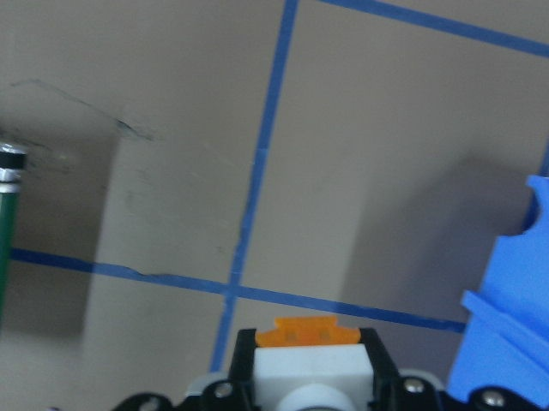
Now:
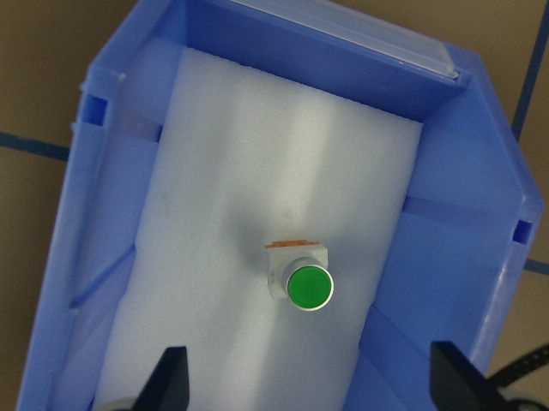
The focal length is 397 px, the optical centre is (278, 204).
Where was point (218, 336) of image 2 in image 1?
out of view
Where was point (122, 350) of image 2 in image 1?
out of view
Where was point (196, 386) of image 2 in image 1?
out of view
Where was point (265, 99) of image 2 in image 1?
out of view
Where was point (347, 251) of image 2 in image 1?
out of view
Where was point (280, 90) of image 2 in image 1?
out of view
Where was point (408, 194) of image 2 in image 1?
out of view
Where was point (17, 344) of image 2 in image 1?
out of view
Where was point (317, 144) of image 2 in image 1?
out of view
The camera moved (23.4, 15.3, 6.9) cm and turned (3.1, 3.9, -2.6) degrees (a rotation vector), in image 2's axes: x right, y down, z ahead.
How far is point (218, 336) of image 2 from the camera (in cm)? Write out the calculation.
In image 1: out of view, so can't triangulate
Estimated depth ~ 29.6 cm
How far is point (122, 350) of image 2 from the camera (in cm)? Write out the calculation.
In image 1: out of view, so can't triangulate
Estimated depth ~ 28.8 cm
